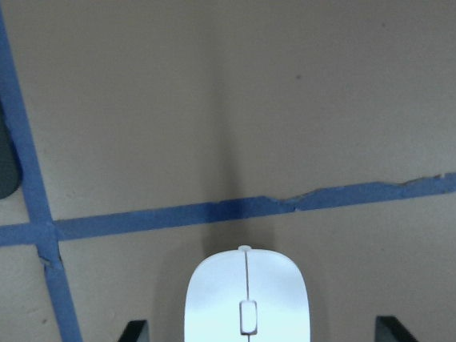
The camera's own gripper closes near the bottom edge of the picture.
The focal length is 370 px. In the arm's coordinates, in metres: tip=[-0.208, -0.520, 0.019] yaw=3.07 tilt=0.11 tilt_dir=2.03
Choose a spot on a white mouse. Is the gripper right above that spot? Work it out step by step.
White mouse: pixel (247, 319)
Going straight down, the gripper lands at: (258, 321)
Gap right in the picture ≈ -0.005 m
Gap up in the picture ≈ 0.001 m
Picture right, in the arm's axes = (cos(yaw), sin(yaw)) = (cos(3.07), sin(3.07)) = (-0.997, 0.072)
Picture up, in the arm's axes = (-sin(yaw), cos(yaw)) = (-0.072, -0.997)
Move = gap right · picture right + gap up · picture up = -0.005 · (-0.997, 0.072) + 0.001 · (-0.072, -0.997) = (0.005, -0.001) m
New position = tip + move = (-0.208, -0.520) + (0.005, -0.001) = (-0.203, -0.521) m
Distance to move = √(0.005² + (-0.001)²) = 0.005 m
Lined up (within 0.02 m)? 0.005 < 0.02, so yes
